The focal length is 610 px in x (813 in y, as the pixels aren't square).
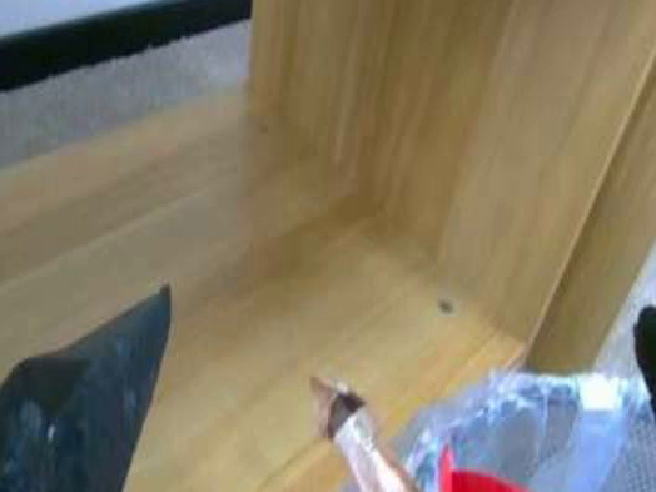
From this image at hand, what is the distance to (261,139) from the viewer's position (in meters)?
0.67

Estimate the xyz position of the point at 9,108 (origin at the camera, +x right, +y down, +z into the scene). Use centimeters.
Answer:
(-37.8, -12.1, 75.4)

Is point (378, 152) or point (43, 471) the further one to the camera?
point (378, 152)

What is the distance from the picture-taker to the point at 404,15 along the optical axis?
565 mm

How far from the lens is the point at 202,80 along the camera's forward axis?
0.88 m

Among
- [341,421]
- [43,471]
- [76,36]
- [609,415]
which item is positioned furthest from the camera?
[76,36]

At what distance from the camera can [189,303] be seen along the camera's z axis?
49.7 cm

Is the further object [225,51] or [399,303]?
[225,51]

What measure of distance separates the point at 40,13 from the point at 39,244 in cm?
36.9

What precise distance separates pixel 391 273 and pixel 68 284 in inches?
10.79

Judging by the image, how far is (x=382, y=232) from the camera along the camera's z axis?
0.60 m

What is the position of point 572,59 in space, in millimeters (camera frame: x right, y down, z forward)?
(185, -105, 464)

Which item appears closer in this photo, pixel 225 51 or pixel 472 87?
pixel 472 87

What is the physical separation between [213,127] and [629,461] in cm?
50.8

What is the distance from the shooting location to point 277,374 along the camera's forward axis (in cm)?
46.6

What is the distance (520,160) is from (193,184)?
0.991 ft

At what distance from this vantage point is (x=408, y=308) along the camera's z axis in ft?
1.77

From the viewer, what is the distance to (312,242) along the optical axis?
574mm

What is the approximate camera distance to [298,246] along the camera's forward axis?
0.57m

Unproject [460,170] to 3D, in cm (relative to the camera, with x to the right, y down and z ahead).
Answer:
(11.9, -5.0, 55.2)

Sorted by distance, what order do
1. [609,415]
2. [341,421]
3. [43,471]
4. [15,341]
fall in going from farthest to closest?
1. [15,341]
2. [609,415]
3. [341,421]
4. [43,471]

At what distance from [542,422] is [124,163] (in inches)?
18.27

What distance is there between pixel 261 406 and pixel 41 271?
0.644 feet
